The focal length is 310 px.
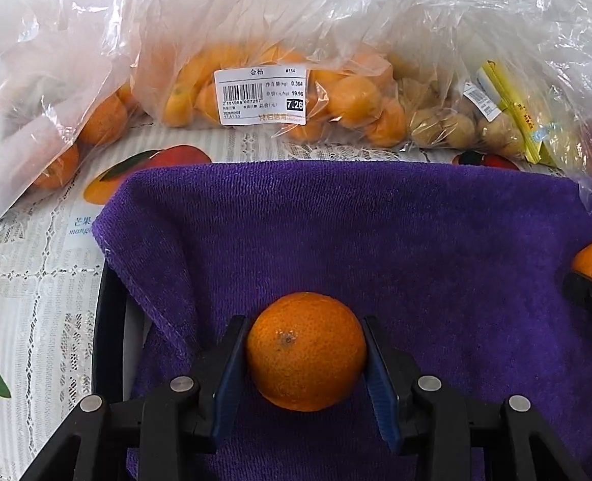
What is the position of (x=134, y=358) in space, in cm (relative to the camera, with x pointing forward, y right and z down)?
(10.6, -6.5, 4.6)

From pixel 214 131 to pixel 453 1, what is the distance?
165mm

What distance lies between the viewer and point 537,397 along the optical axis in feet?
0.373

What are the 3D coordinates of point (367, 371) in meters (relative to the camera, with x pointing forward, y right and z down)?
(0.095, 0.023, 0.043)

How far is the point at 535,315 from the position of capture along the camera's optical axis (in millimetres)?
138

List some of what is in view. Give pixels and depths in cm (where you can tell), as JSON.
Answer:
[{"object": "mandarin", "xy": [306, 350], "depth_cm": 9.0}, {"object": "price label", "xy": [260, 95], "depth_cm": 17.1}, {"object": "purple towel", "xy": [361, 237], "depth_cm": 15.3}, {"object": "fruit-printed tablecloth", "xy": [20, 278]}]

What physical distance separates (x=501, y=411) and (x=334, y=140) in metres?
0.173

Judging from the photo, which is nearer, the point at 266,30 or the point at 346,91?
the point at 266,30

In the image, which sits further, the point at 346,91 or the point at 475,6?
the point at 346,91

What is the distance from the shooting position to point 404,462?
10.1 centimetres

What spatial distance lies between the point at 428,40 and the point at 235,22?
112 millimetres

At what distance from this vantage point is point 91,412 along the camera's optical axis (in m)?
0.057

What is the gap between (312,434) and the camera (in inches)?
4.18

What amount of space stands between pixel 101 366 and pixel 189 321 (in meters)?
0.040

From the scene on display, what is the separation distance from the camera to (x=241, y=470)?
0.316 ft

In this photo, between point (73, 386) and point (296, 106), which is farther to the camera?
point (296, 106)

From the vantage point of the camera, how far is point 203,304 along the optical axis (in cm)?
12.8

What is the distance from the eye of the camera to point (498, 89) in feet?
0.643
